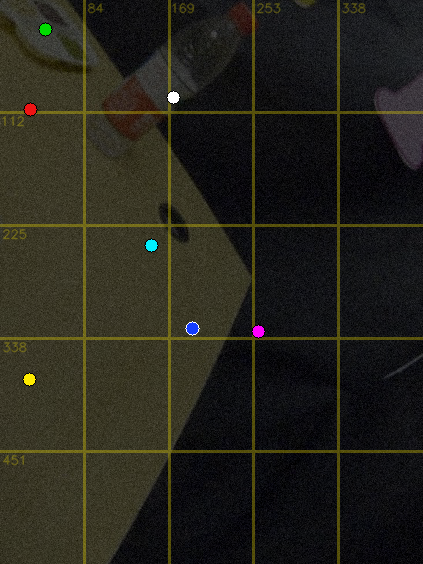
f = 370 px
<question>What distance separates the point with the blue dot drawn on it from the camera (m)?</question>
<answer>0.41 m.</answer>
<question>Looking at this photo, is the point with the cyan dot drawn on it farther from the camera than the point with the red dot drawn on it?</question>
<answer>Yep.</answer>
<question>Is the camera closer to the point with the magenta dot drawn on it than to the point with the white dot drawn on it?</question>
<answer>Nope.</answer>
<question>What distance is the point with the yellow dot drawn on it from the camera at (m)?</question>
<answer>0.19 m.</answer>
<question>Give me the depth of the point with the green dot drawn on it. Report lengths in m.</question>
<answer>0.35 m.</answer>
